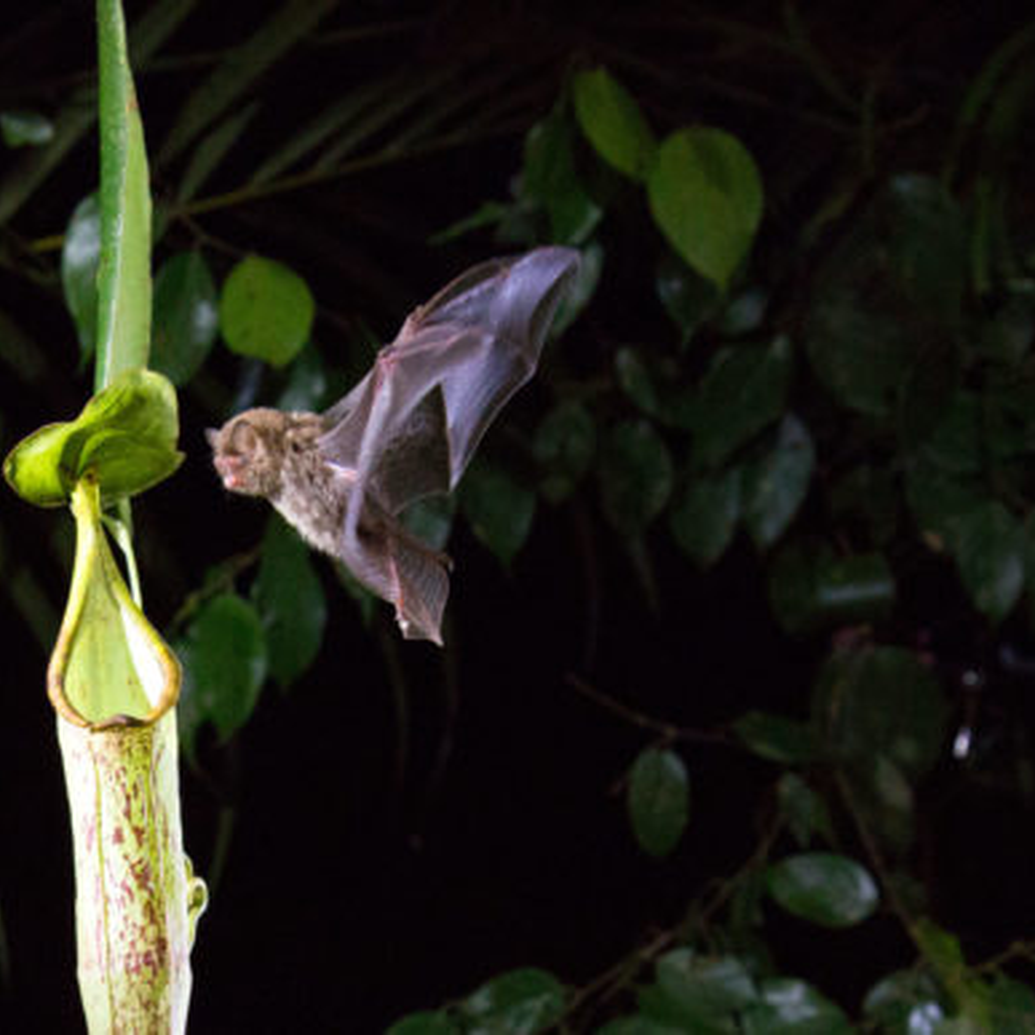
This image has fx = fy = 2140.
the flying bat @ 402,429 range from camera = 50.8 cm
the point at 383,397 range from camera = 45.8 cm
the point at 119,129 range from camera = 39.9 cm
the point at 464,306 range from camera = 48.8 cm
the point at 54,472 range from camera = 42.9 cm
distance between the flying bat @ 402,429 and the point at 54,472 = 10.9 cm
